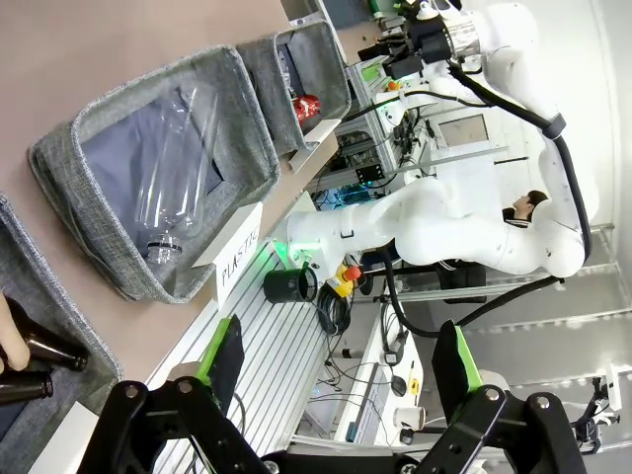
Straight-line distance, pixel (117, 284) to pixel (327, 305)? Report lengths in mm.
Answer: 675 millimetres.
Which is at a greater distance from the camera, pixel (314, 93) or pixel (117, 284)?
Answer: Pixel (314, 93).
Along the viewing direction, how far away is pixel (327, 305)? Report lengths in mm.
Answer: 984 millimetres.
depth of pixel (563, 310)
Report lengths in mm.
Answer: 2193 millimetres.
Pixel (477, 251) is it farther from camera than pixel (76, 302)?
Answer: Yes.
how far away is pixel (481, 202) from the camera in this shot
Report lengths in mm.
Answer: 1653 millimetres.
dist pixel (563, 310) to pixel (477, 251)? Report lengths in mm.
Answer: 2140 millimetres.
